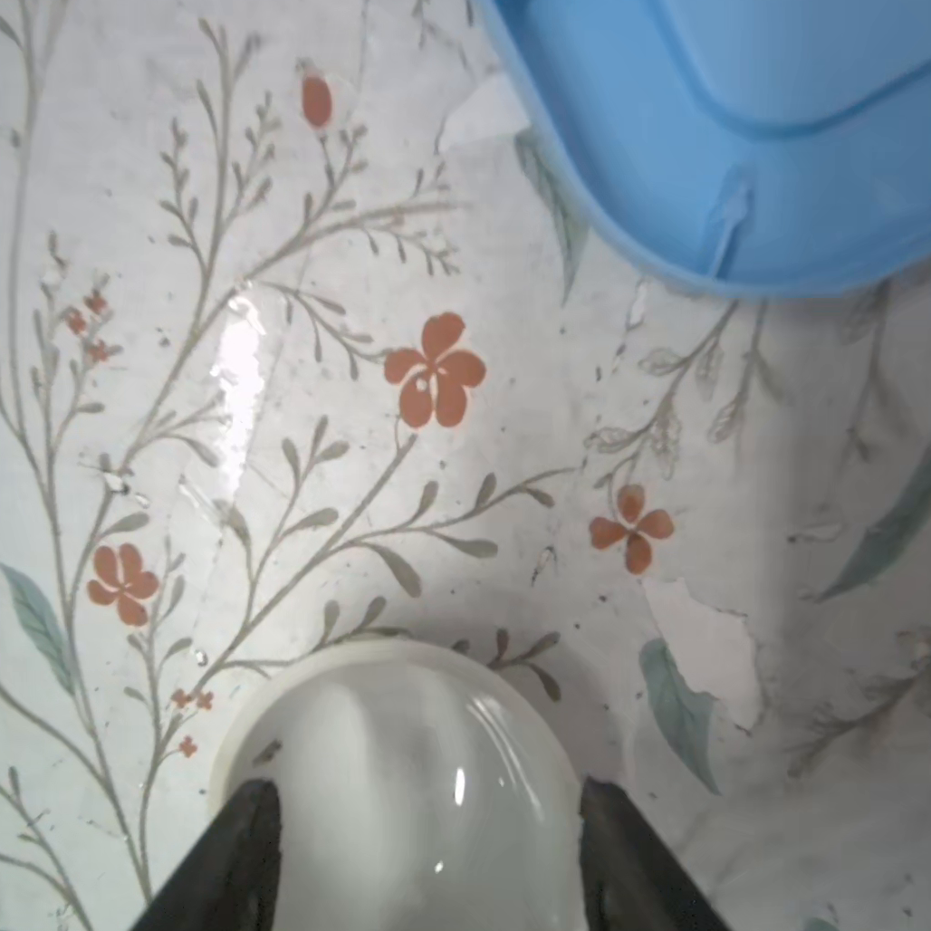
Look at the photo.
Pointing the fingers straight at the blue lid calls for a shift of 2.4 inches to the right and 3.6 inches up.
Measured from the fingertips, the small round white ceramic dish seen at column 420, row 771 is 0.8 inches away.
